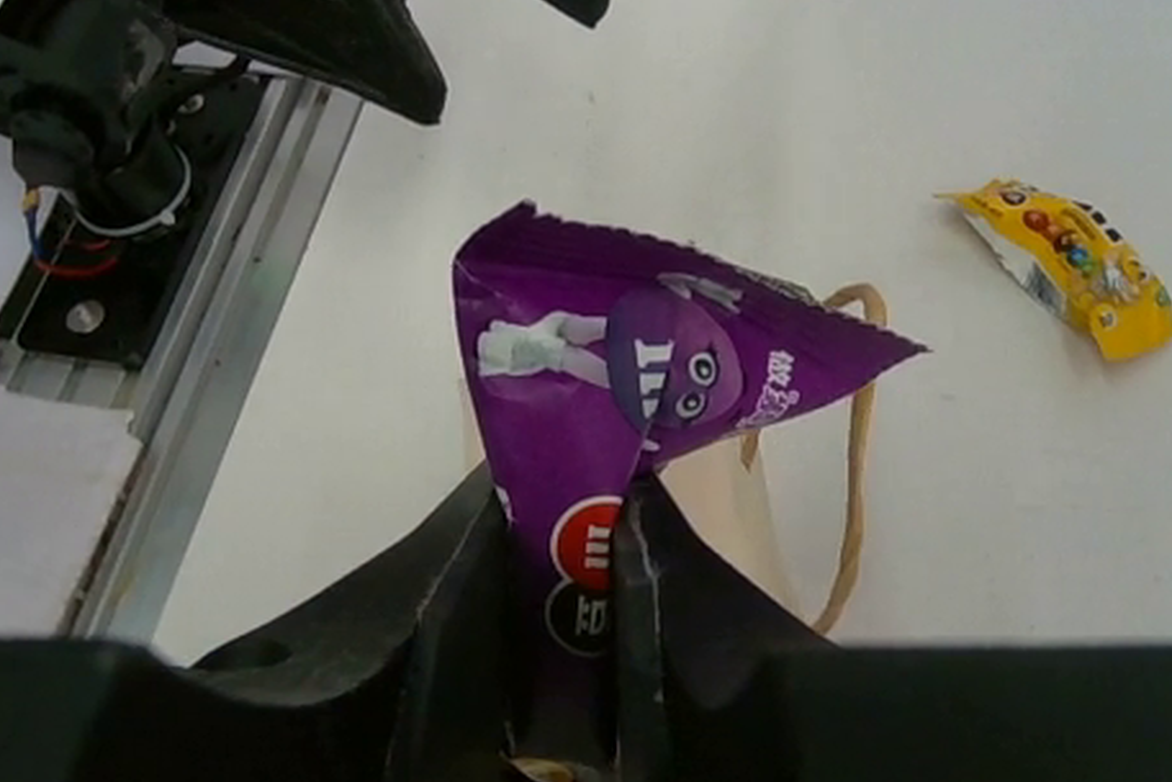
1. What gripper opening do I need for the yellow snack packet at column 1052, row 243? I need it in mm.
approximately 50 millimetres
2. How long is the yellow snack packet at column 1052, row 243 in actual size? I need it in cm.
approximately 11.5 centimetres
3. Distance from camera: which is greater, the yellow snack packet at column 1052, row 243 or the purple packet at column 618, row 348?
the yellow snack packet
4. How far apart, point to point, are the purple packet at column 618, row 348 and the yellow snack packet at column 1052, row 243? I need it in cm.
approximately 45.1 centimetres
